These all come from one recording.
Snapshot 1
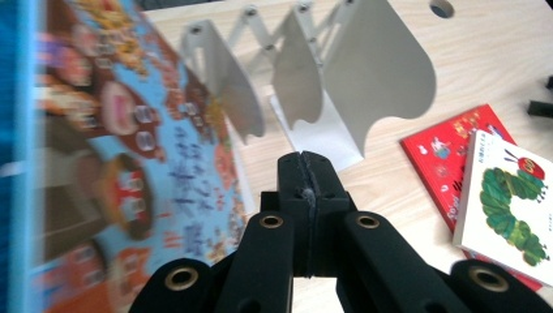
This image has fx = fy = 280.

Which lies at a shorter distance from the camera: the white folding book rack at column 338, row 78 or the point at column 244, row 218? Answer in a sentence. Measured from the camera, the closer of the white folding book rack at column 338, row 78 and the point at column 244, row 218 is the point at column 244, row 218.
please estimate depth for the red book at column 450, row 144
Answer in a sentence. In this image, the depth of the red book at column 450, row 144 is roughly 41.0 cm.
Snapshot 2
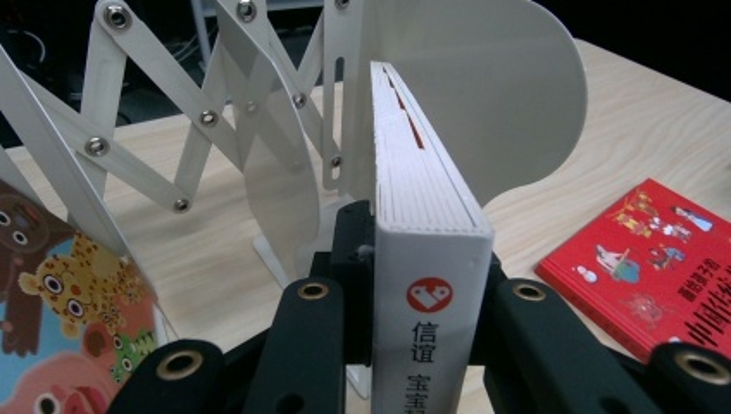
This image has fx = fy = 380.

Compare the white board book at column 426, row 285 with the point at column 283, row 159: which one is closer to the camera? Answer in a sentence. Between the white board book at column 426, row 285 and the point at column 283, row 159, the one more in the foreground is the white board book at column 426, row 285.
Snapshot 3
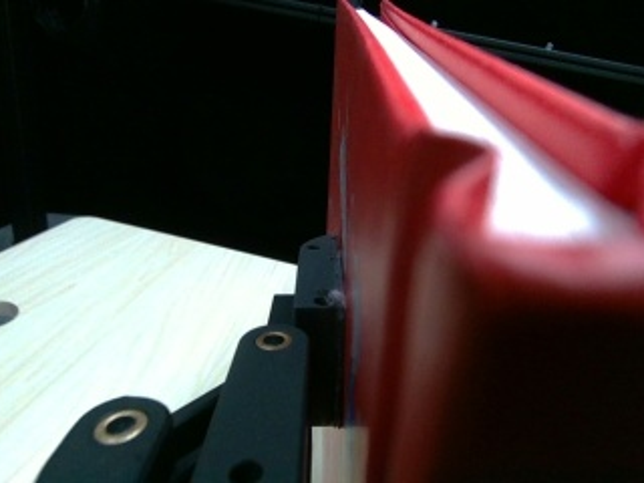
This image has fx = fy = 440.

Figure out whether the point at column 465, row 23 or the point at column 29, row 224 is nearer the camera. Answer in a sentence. For the point at column 29, row 224 versus the point at column 465, row 23, closer to the camera is the point at column 465, row 23.
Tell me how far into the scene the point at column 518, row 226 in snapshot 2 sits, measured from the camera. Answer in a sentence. The point at column 518, row 226 in snapshot 2 sits 29.5 cm from the camera.
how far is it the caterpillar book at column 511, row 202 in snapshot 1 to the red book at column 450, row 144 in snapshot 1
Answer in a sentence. As the crow flies, the caterpillar book at column 511, row 202 in snapshot 1 to the red book at column 450, row 144 in snapshot 1 is 10.7 cm.
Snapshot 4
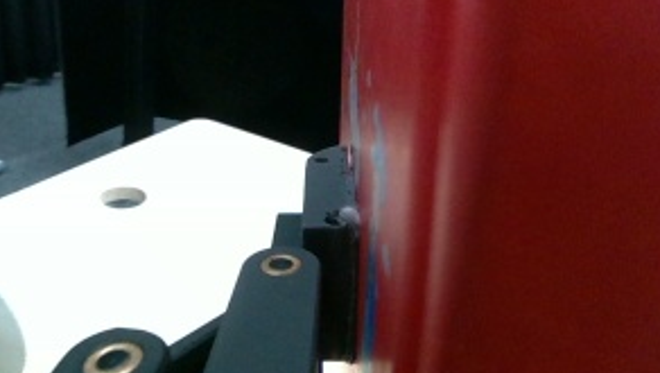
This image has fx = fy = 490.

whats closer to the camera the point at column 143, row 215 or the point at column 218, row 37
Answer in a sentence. Of the two, the point at column 143, row 215 and the point at column 218, row 37, the one nearest the camera is the point at column 143, row 215.
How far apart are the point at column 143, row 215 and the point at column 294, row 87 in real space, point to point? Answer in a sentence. The 3D distance between the point at column 143, row 215 and the point at column 294, row 87 comes to 112.6 cm.
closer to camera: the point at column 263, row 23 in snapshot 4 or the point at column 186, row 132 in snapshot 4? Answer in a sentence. In the comparison between the point at column 263, row 23 in snapshot 4 and the point at column 186, row 132 in snapshot 4, the closer to the camera is the point at column 186, row 132 in snapshot 4.
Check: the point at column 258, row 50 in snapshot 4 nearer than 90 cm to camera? no
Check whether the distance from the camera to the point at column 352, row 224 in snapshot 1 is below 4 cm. no
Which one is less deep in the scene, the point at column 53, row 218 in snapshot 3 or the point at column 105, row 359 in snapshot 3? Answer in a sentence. For the point at column 53, row 218 in snapshot 3 versus the point at column 105, row 359 in snapshot 3, closer to the camera is the point at column 105, row 359 in snapshot 3.
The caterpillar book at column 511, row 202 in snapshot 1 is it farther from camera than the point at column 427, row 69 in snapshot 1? yes
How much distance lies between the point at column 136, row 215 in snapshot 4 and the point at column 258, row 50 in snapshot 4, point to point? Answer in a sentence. The 3D distance between the point at column 136, row 215 in snapshot 4 and the point at column 258, row 50 in snapshot 4 comes to 117.6 cm.
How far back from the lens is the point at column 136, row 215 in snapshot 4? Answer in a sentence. The depth of the point at column 136, row 215 in snapshot 4 is 50.8 cm.
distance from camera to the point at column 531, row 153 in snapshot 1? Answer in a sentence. The point at column 531, row 153 in snapshot 1 is at a depth of 44.2 cm.
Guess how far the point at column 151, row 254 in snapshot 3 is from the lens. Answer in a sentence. From where the picture was taken, the point at column 151, row 254 in snapshot 3 is about 58.5 cm away.
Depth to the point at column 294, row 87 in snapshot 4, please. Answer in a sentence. Along the camera's viewing axis, the point at column 294, row 87 in snapshot 4 is 157.6 cm out.
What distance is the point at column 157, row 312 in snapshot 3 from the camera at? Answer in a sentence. The point at column 157, row 312 in snapshot 3 sits 47.5 cm from the camera.
